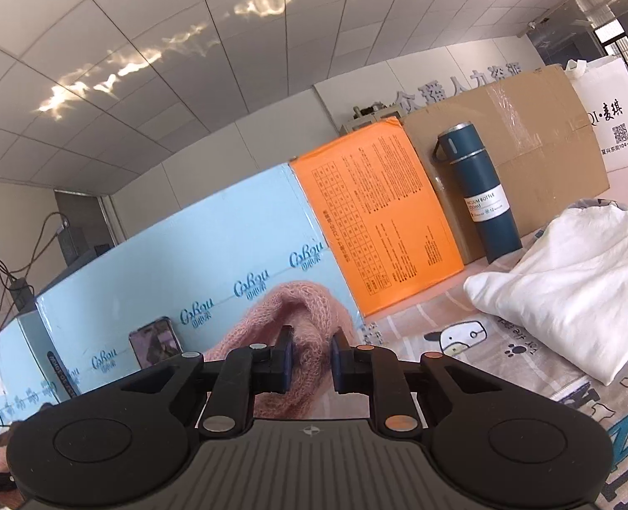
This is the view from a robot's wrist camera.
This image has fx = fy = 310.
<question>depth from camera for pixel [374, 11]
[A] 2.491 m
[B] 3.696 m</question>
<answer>A</answer>
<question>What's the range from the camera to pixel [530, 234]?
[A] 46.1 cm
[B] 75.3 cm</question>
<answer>A</answer>
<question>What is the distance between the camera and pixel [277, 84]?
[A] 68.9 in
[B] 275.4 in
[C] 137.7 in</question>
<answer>C</answer>
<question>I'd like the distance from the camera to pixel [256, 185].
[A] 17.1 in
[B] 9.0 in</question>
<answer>A</answer>
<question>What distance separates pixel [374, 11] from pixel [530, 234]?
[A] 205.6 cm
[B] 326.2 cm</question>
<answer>B</answer>
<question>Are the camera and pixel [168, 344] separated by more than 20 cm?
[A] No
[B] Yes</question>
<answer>B</answer>
